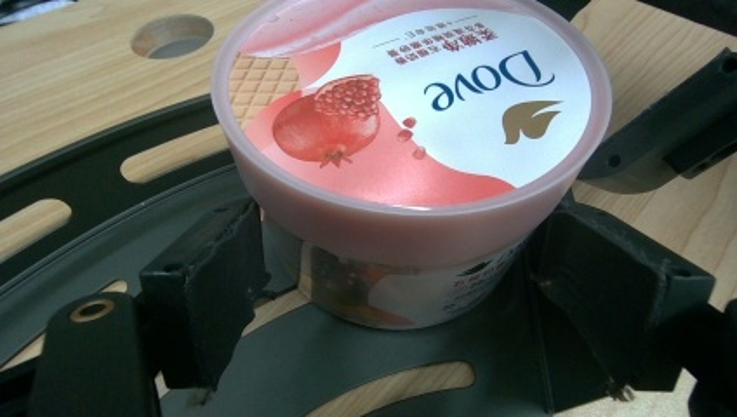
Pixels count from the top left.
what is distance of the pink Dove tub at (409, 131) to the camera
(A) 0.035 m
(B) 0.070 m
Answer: B
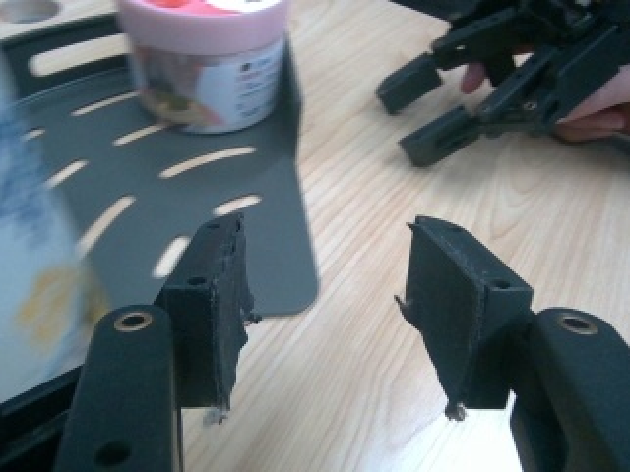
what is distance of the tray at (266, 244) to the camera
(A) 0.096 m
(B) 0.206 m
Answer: B
